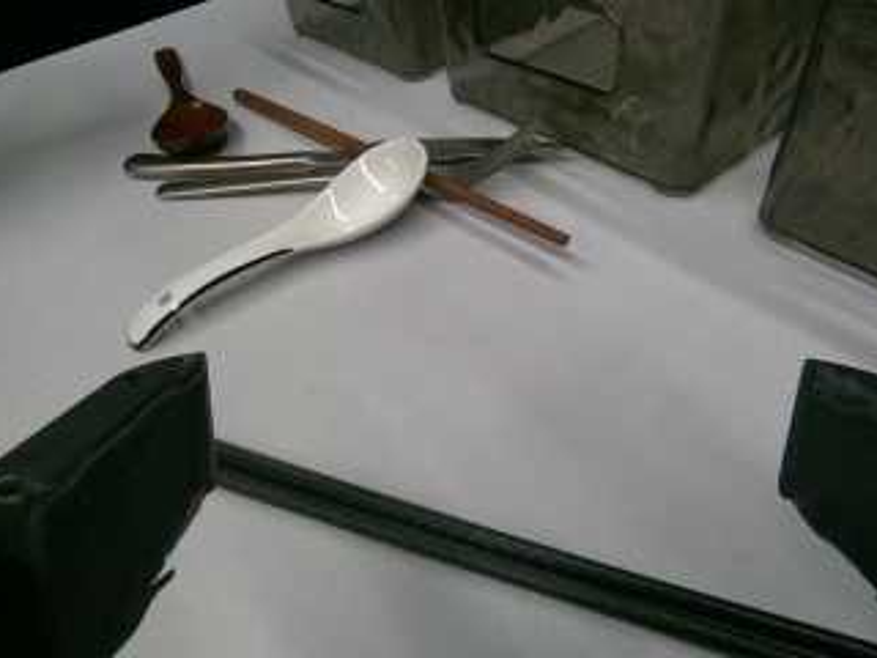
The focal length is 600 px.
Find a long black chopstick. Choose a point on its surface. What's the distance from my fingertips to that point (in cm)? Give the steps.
Where the fingertips would meet: pixel (482, 364), depth ≈ 11.2 cm
Long black chopstick: pixel (694, 618), depth ≈ 12.8 cm
Ahead = object depth - fingertip depth = 12.8 - 11.2 = 1.6 cm
Right of the fingertips ≈ 4.7 cm
Down from the fingertips ≈ 5.6 cm
Distance = √(ahead² + right² + down²) = √(1.6² + 4.7² + 5.6²) = 7.5 cm
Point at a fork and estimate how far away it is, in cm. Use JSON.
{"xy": [470, 171], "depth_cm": 25.2}
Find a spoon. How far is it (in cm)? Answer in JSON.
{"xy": [368, 193], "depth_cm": 23.8}
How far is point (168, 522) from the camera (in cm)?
7.5
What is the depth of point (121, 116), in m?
0.37
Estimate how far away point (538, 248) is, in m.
0.22
